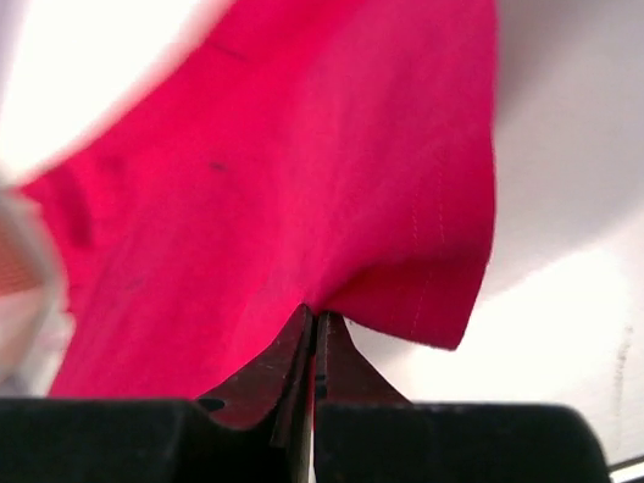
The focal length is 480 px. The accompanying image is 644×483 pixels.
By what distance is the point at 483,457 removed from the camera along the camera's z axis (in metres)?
0.031

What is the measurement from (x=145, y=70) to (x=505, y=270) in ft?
1.247

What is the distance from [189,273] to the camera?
48.0 centimetres

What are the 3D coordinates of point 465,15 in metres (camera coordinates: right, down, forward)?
(0.087, -0.137, 0.290)

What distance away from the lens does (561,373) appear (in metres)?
0.337

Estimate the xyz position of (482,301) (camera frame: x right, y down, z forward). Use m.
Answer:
(0.121, 0.045, 0.355)

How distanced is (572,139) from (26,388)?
956mm

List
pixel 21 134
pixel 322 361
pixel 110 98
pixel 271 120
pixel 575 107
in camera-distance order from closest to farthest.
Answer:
pixel 322 361
pixel 575 107
pixel 271 120
pixel 110 98
pixel 21 134

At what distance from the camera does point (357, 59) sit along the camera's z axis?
12.83 inches

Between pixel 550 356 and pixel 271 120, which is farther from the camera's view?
pixel 271 120

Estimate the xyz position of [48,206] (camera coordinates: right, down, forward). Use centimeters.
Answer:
(-35.3, -4.5, 62.4)

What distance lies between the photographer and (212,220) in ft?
1.501

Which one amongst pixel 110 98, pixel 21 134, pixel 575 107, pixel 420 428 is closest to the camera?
pixel 420 428

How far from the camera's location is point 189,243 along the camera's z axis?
475mm

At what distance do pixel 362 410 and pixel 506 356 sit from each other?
0.359 meters

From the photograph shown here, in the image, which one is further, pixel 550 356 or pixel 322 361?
pixel 550 356

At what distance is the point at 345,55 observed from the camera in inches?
13.18

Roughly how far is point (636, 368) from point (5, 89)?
0.740m

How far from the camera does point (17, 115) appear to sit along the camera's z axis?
24.38 inches

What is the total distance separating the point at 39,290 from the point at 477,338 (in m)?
0.614

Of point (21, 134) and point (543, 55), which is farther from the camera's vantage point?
point (21, 134)

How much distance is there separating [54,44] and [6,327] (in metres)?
0.379

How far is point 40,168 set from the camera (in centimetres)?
62.5
